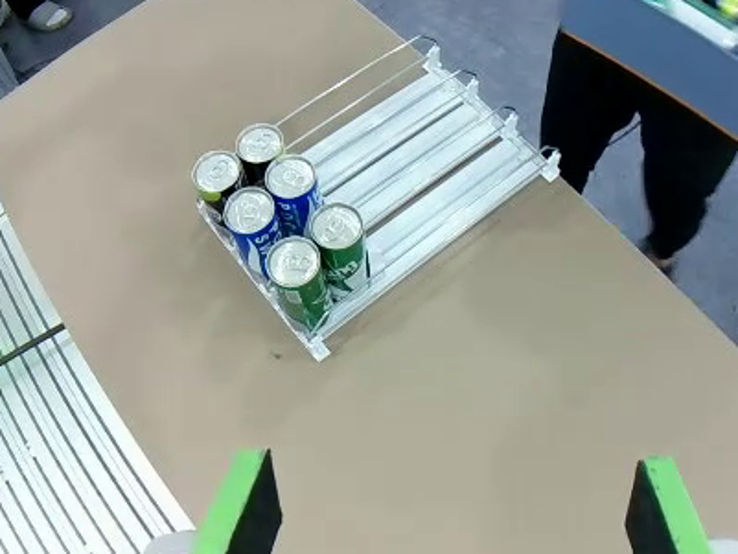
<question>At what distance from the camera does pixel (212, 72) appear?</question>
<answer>35.5 inches</answer>
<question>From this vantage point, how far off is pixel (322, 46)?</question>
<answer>35.7 inches</answer>
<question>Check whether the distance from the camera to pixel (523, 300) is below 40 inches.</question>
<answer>Yes</answer>
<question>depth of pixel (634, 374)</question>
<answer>27.3 inches</answer>
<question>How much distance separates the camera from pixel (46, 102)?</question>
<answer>35.6 inches</answer>
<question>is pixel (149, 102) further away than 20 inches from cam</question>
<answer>Yes</answer>
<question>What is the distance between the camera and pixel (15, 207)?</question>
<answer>32.8 inches</answer>
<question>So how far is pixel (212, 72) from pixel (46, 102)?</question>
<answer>10.6 inches</answer>
